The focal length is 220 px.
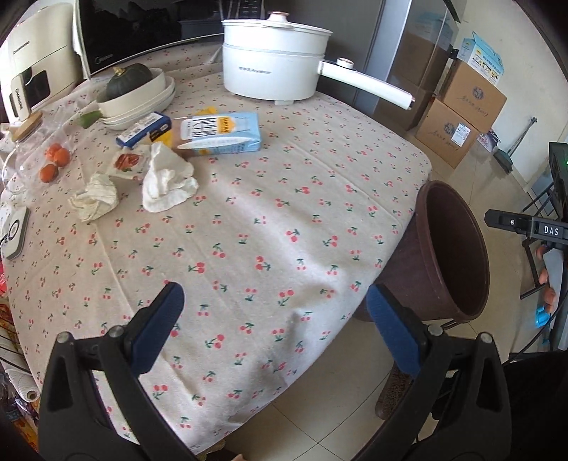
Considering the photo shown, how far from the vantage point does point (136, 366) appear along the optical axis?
0.05m

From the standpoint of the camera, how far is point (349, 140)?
35.1 cm

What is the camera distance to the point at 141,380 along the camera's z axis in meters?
0.13

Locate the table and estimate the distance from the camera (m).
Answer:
[266, 231], 0.234 m

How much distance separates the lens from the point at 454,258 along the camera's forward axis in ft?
1.21

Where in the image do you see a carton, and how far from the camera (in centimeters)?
[222, 135], 25.7 centimeters

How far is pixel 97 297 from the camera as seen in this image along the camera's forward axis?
0.17 meters

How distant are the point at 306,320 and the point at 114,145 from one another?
40.6 centimetres

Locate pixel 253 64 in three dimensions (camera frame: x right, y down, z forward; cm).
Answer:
(-4.0, -29.5, 32.6)

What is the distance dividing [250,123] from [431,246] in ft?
0.95

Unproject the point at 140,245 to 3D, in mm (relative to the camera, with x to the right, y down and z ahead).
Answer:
(-149, 25, 209)

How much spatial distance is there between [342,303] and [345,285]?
1.7cm

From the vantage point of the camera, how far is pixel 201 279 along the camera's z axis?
200 mm

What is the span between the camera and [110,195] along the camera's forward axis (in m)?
0.20

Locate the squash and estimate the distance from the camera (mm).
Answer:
(130,80), 269 mm

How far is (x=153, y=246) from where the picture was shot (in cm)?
21.1

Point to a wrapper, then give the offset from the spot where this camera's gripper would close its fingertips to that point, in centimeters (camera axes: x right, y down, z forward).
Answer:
(128, 161), offset (-19.5, -11.7, 10.6)

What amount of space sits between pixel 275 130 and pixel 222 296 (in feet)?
0.89

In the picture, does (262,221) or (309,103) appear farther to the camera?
(309,103)

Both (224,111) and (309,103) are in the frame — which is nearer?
(224,111)

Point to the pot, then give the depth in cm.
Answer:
[273, 75], 34.1 cm
